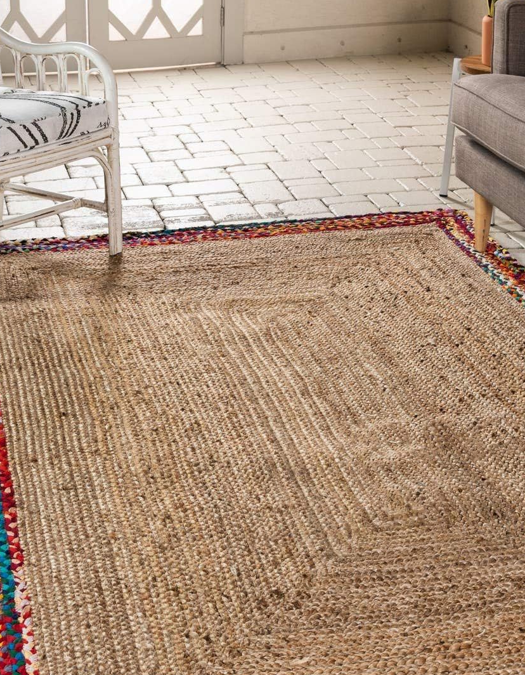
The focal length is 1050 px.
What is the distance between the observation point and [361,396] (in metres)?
2.47

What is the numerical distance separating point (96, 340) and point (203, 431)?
536 mm

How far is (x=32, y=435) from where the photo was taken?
229cm

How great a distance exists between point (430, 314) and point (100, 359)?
3.01 feet

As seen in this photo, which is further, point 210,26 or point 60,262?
point 210,26

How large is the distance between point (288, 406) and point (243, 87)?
3.27m

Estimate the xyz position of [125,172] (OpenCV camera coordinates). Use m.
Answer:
(-0.53, -0.63, 4.08)

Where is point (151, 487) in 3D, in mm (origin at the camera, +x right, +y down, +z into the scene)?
(-223, 301, 2103)

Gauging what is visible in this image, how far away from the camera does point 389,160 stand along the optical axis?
4197 millimetres

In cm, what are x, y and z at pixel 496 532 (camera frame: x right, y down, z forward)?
(44, 37, 197)

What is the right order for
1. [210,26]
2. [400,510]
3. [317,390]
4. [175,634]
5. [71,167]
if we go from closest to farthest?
1. [175,634]
2. [400,510]
3. [317,390]
4. [71,167]
5. [210,26]

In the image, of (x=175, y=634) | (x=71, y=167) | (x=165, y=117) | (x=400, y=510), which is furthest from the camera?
(x=165, y=117)

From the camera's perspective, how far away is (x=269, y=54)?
19.3ft

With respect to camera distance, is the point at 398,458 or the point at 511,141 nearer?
the point at 398,458

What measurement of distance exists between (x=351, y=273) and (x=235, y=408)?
0.87m

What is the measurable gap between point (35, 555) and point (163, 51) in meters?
4.26

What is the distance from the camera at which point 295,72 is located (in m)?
5.67

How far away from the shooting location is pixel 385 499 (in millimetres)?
2069

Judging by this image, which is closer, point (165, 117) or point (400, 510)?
point (400, 510)

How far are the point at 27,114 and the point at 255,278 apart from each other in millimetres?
777

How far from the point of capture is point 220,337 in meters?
2.74

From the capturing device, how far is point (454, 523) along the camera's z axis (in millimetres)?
1997

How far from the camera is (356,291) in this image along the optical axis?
3.01 metres
